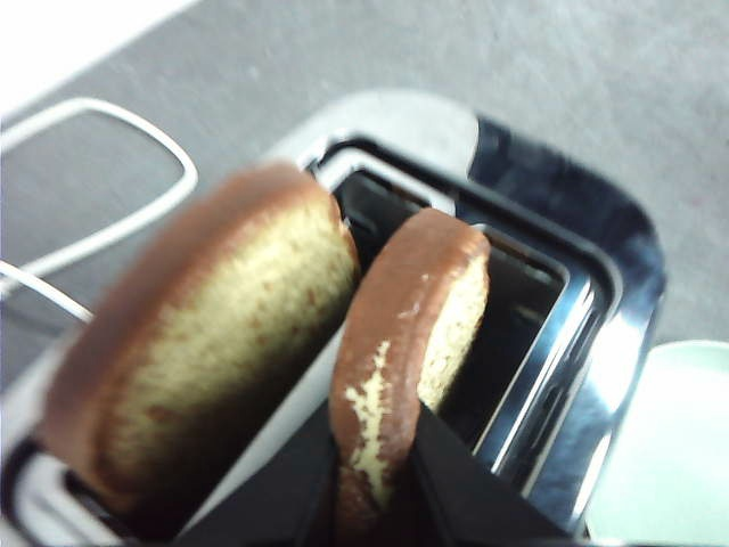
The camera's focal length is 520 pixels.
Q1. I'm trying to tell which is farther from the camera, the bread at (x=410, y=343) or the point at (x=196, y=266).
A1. The point at (x=196, y=266), by depth.

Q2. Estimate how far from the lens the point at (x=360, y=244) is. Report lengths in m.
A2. Roughly 0.211 m.

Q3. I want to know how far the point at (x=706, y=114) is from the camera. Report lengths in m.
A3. Its depth is about 0.512 m.

